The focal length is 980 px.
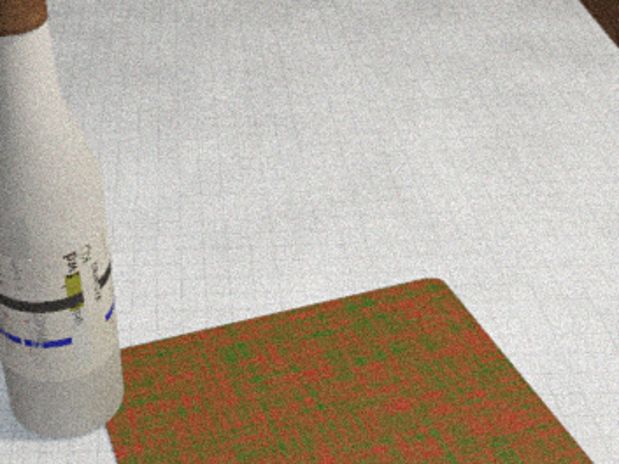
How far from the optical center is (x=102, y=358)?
46.7 centimetres

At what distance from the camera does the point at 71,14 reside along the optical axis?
0.876 m

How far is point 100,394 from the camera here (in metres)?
0.478

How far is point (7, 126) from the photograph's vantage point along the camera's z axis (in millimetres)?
386

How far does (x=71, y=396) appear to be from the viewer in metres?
0.466

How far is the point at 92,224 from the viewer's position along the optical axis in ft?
1.382

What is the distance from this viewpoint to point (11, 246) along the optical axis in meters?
0.408
